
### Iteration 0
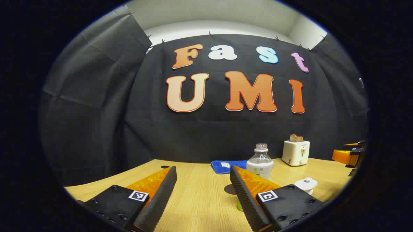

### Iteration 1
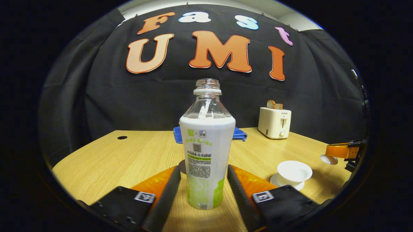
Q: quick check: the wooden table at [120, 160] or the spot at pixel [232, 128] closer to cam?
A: The spot at pixel [232, 128]
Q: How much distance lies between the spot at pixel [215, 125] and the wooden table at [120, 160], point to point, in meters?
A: 0.377 metres
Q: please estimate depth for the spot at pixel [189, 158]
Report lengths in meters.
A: 0.107 metres
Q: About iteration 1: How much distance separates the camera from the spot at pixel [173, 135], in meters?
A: 0.550 metres
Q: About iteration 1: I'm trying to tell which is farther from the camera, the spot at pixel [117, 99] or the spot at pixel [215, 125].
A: The spot at pixel [117, 99]
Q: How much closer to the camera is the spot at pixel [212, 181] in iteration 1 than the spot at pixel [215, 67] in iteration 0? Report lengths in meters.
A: 0.622 metres
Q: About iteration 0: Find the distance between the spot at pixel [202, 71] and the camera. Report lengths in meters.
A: 0.727 metres
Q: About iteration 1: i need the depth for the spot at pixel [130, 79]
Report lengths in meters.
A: 0.478 metres
